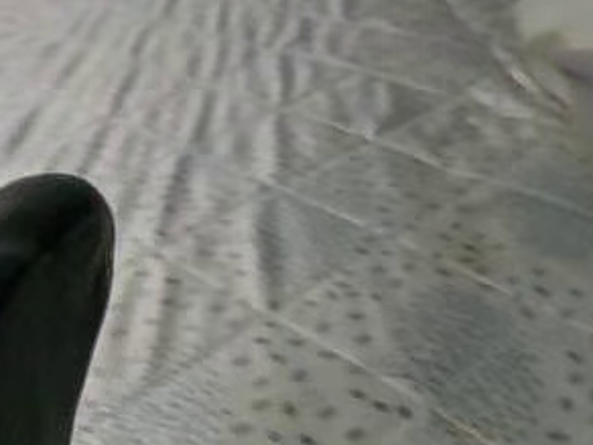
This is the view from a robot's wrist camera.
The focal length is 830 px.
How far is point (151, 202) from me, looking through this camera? 21.4in.
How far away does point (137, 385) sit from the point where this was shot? It's roughly 15.7in from the lens.
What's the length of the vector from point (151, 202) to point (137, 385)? That's roughly 6.8in.
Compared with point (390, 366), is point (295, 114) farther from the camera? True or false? true
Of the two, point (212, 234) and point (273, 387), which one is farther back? Point (212, 234) is further.
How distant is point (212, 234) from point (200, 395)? The distance is about 5.4in.
